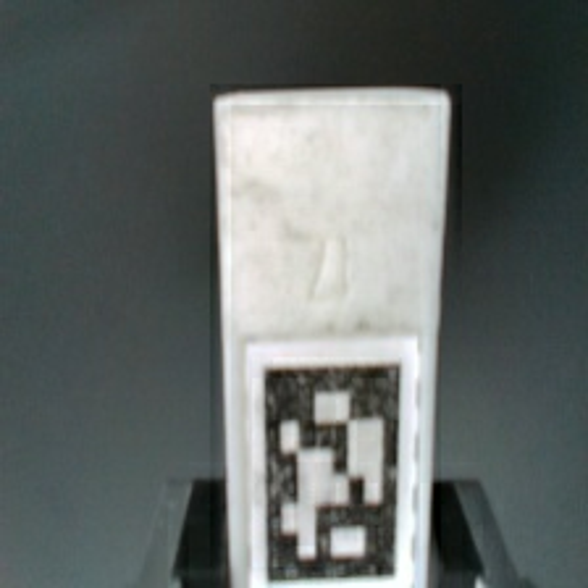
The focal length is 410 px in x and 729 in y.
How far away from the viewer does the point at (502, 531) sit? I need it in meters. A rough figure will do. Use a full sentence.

The distance from the camera to the point at (502, 531) is 0.12m.

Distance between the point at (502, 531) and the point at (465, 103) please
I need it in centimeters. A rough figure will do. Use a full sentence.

The segment joining the point at (502, 531) and the point at (465, 103) has a length of 7cm.

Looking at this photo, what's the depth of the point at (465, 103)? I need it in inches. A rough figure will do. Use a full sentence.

The range from the camera to the point at (465, 103) is 4in.

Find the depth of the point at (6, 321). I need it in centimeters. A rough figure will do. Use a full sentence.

Relative to the camera, the point at (6, 321) sits at a depth of 12cm.

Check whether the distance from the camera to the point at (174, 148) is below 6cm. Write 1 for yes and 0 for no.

0

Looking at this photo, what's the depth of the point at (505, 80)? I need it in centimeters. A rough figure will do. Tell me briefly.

The depth of the point at (505, 80) is 11cm.

